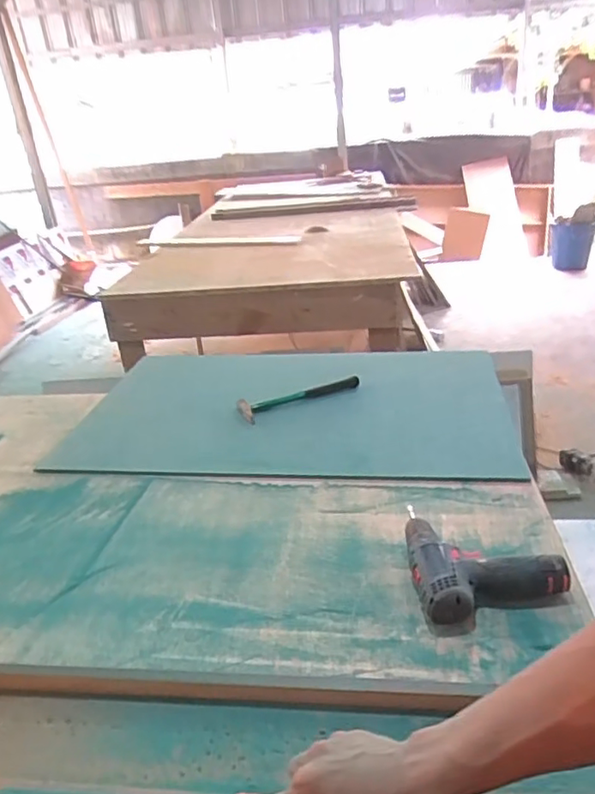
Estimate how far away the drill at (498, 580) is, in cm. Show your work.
Edges: (405, 534), (570, 589)
Physical size ≈ 23.4 cm
Apparent size = √((570 - 405)² + (589 - 534)²) = 174 px
Focal length ≈ 580 px
Depth = focal length × physical size / apparent size = 580 × 23.4 / 174 = 78.0 cm
